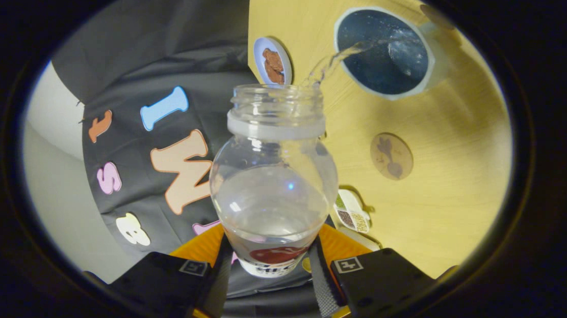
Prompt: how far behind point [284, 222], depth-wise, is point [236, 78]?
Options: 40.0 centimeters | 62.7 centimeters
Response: 62.7 centimeters

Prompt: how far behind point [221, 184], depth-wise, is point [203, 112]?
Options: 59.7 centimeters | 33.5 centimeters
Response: 59.7 centimeters

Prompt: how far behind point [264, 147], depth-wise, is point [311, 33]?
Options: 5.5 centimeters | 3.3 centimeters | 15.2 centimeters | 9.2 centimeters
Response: 15.2 centimeters

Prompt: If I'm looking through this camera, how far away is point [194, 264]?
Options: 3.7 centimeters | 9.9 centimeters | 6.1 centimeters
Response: 6.1 centimeters

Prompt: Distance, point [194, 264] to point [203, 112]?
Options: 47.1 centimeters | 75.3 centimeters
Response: 75.3 centimeters

